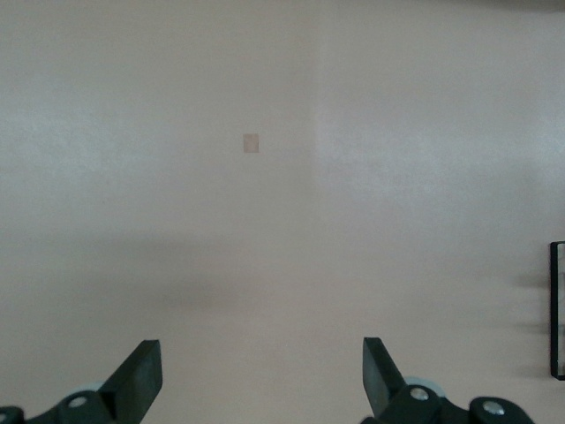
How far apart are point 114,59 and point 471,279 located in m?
0.667

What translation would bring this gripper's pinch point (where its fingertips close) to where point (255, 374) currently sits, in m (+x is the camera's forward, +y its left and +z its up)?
(0.393, 0.038, -0.196)

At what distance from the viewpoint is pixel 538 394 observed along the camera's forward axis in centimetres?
56.5

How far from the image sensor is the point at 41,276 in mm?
544

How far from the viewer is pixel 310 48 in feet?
1.738

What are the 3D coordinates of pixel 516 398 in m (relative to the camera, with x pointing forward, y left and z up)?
(0.565, -0.384, -0.304)

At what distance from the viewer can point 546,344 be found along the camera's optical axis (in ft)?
1.840

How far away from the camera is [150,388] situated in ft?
0.455

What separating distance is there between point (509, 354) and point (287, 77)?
579mm

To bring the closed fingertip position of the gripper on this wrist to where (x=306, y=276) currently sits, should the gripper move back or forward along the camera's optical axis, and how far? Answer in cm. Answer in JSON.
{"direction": "forward", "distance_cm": 38.5}

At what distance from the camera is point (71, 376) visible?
55.3cm

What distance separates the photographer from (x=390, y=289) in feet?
1.812

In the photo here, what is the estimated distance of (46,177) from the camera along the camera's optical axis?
0.536m

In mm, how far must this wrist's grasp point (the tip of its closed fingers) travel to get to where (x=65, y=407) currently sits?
84

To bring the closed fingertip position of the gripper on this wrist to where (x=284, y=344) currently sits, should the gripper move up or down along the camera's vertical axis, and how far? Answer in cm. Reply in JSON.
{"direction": "down", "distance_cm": 14.8}

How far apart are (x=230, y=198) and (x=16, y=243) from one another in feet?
1.151

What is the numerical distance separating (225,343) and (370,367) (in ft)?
1.514

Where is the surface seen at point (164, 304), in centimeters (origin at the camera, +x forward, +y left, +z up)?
(54.9, 19.4, -14.2)

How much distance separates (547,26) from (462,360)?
548 millimetres

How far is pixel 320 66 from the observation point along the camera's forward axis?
1.744ft

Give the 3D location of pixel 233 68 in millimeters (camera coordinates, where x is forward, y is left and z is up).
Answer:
(530, 80, 229)

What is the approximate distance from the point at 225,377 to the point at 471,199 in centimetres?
49.3
